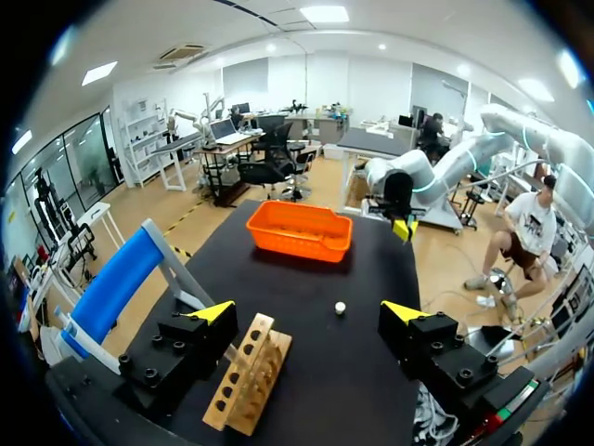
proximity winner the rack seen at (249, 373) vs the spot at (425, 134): rack seen at (249, 373)
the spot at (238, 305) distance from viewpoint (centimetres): 44
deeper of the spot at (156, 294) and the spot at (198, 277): spot at (156, 294)
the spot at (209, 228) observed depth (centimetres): 193
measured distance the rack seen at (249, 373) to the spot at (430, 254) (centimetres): 187
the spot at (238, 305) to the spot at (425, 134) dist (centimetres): 466
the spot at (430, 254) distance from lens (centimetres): 163
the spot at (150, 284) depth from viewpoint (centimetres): 131
